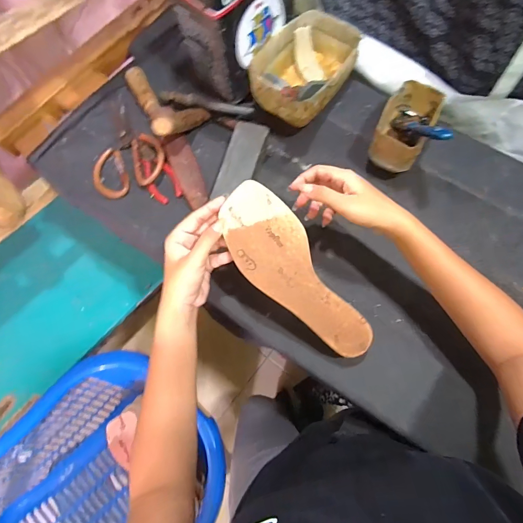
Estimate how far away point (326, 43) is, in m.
0.525
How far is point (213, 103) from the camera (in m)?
0.592
